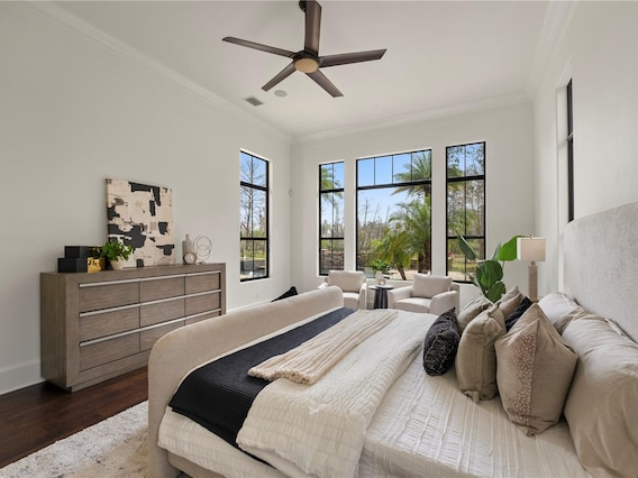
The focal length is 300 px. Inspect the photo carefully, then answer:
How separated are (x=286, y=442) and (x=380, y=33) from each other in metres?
3.55

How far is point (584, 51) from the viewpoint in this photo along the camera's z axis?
7.45 ft

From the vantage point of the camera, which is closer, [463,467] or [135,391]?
[463,467]

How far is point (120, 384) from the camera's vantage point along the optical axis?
9.16ft

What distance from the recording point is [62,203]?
305 centimetres

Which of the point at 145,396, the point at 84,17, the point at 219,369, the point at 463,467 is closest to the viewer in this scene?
the point at 463,467

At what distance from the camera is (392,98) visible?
178 inches

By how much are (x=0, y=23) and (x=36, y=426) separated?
3.21 metres

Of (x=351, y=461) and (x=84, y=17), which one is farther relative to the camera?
(x=84, y=17)

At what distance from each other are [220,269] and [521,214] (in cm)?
439

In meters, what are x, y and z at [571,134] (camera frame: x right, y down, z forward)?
(2.55, -1.06, 2.93)

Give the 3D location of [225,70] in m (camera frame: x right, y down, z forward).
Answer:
(-1.16, -2.11, 3.86)

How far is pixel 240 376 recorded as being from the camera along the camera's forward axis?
4.92 feet

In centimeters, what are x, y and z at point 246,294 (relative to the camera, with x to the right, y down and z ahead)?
(-123, 96, 531)

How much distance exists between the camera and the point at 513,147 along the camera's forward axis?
4420 millimetres

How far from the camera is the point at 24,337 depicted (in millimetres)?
2784

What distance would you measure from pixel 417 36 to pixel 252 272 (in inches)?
168

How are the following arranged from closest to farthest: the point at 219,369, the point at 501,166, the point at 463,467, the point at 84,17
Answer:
the point at 463,467 → the point at 219,369 → the point at 84,17 → the point at 501,166

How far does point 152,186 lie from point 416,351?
3.52 m

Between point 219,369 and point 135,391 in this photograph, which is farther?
point 135,391

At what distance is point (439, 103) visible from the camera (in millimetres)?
4673

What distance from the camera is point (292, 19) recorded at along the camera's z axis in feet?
9.69

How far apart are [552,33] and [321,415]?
3.96 meters
